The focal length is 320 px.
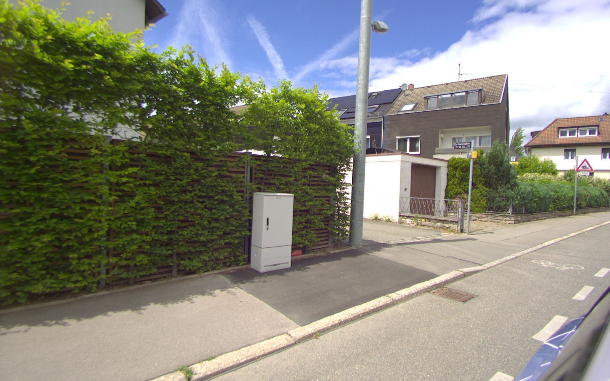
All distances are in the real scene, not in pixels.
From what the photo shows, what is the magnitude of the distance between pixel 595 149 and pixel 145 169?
49.8m

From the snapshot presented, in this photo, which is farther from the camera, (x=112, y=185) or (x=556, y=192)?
(x=556, y=192)

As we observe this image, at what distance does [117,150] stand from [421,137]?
23.4 meters

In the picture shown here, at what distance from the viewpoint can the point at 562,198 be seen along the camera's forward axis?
17196 mm

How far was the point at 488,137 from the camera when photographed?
73.8 ft

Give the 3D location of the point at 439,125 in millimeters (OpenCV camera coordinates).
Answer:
(10166, -4310, 23100)

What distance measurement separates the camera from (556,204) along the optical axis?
16.5 meters

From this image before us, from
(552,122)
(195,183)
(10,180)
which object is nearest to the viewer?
(10,180)

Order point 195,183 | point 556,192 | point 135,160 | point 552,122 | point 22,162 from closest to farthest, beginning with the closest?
point 22,162
point 135,160
point 195,183
point 556,192
point 552,122

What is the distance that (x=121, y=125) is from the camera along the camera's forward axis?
4004mm

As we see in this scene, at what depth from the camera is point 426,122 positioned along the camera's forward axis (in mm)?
23690

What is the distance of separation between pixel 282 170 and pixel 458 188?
11.6 metres

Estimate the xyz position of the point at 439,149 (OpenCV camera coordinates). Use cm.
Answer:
(980, -254, 2233)

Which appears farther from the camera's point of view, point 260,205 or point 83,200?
point 260,205

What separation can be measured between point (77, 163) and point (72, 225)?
68cm

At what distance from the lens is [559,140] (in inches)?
1538

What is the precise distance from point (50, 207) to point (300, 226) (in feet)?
12.6

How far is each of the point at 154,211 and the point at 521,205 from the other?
49.4ft

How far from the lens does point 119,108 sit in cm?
374

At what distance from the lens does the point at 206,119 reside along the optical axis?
14.5ft

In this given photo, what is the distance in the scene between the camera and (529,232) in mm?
10866

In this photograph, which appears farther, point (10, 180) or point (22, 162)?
point (22, 162)

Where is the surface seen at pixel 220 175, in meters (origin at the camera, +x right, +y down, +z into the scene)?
(-1.26, -0.17, 4.94)
